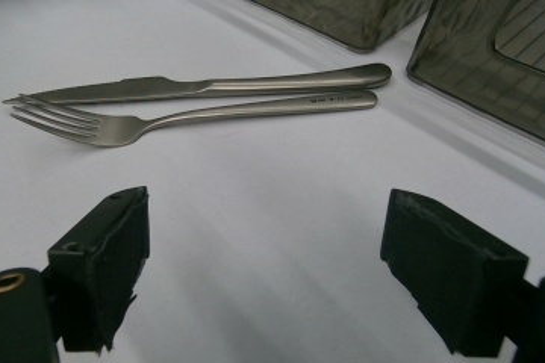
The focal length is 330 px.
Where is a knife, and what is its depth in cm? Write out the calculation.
Position in the image: (370, 76)
Edges: (34, 96), (390, 75)
Span in the image = sqrt((390 - 34)^2 + (96 - 75)^2) = 357 px
True span: about 21.6 cm
Distance = focal length * true span / span in the image = 330 * 21.6 / 357 = 20.0 cm
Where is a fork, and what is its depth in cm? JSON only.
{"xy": [100, 130], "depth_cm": 18.5}
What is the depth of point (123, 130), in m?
0.183
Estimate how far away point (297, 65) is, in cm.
20.8
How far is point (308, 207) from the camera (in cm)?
14.8
